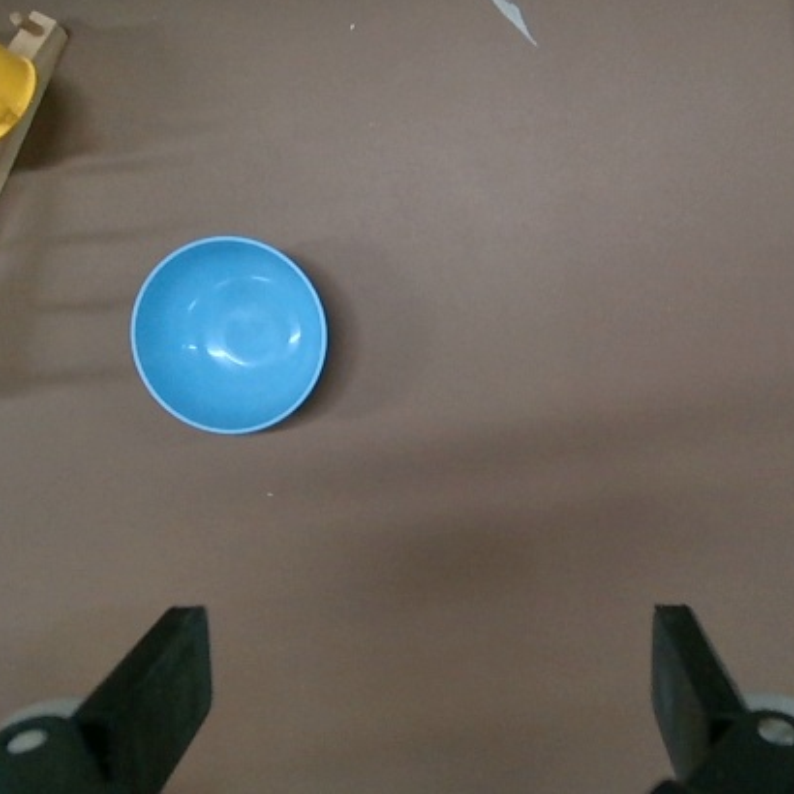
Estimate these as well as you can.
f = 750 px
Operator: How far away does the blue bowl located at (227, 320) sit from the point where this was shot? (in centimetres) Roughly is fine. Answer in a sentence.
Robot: The depth is 55 cm.
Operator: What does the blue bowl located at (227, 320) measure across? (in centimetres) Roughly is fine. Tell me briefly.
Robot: About 13 cm.
